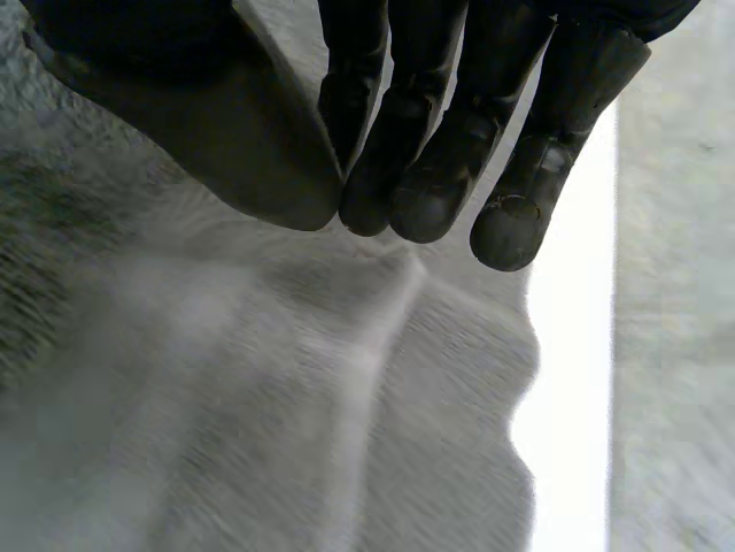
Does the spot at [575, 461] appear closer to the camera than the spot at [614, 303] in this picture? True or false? true
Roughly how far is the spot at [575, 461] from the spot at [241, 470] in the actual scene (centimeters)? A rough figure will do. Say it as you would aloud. thirty-three centimetres
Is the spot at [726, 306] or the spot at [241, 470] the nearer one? the spot at [241, 470]
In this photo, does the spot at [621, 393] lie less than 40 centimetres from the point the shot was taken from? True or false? false
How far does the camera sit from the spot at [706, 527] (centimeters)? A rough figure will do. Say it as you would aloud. forty centimetres
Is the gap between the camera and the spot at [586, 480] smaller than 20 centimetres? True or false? false
